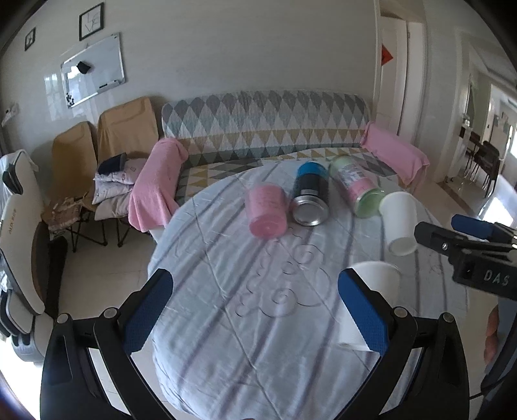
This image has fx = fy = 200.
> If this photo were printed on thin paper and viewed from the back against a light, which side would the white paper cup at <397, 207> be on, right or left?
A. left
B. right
A
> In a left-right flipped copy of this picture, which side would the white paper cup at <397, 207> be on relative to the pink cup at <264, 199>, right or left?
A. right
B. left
B
